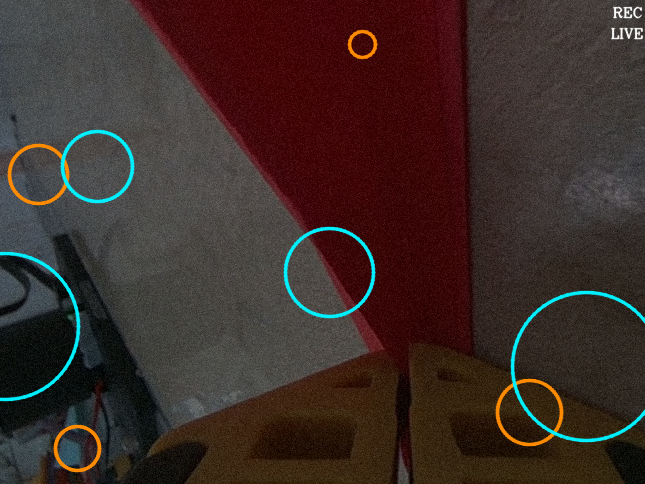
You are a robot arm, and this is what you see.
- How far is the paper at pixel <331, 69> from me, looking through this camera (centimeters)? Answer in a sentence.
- I'd estimate 8.0 cm.
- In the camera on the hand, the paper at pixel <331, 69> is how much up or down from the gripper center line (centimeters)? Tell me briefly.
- Estimate: 4.7 cm up.
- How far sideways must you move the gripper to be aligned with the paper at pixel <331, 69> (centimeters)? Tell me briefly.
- For the paper at pixel <331, 69>: 1.0 cm to the left.
